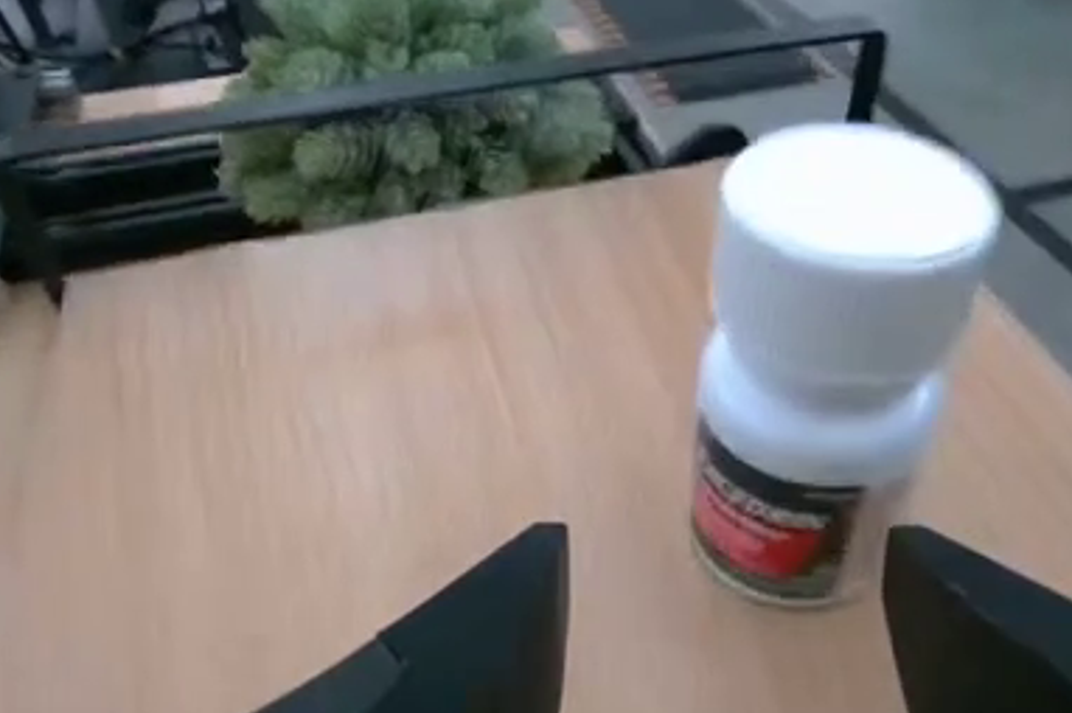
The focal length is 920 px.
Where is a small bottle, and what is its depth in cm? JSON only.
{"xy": [860, 214], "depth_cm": 10.1}
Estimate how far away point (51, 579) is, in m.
0.143
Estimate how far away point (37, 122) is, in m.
0.502
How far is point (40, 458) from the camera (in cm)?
16.2
